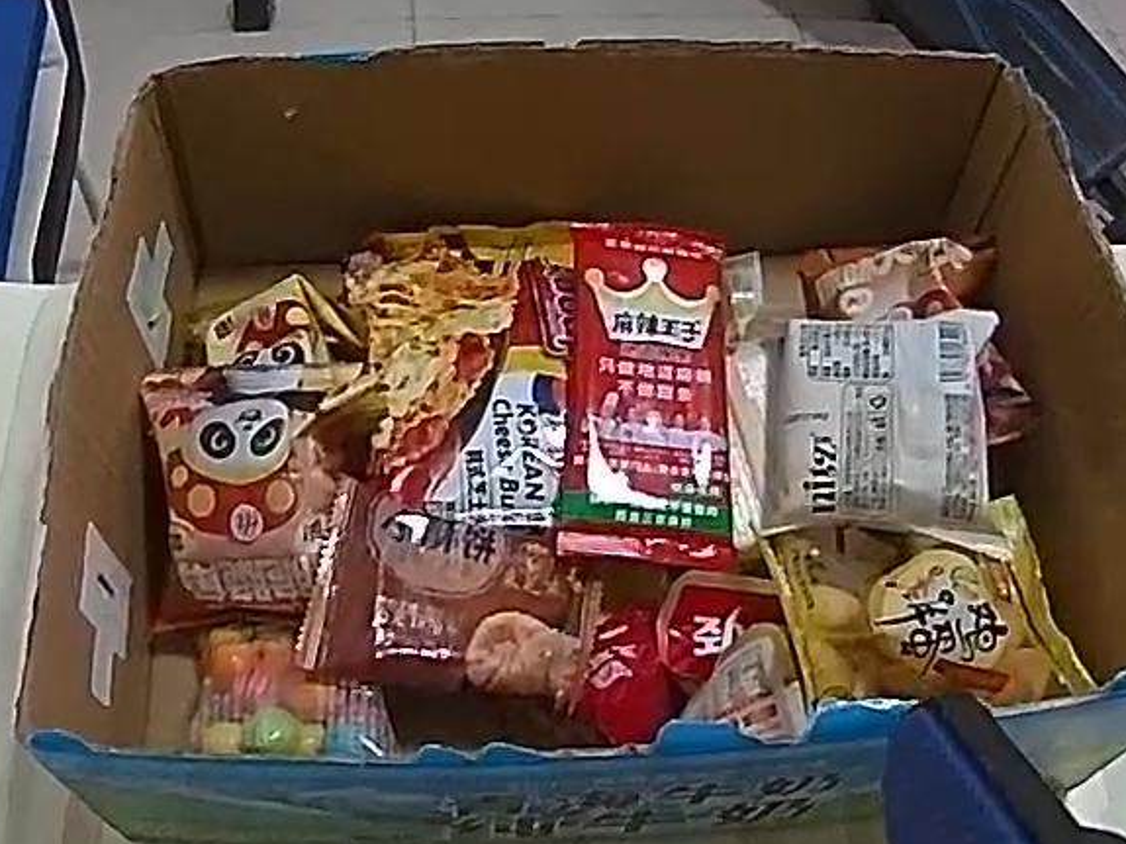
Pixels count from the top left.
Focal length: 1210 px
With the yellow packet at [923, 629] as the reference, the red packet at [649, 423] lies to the left in the picture.
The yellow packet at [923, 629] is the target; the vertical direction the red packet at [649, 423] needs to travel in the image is down.
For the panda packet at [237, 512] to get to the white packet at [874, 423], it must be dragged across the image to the right.
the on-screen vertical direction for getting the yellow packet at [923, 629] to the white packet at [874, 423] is up
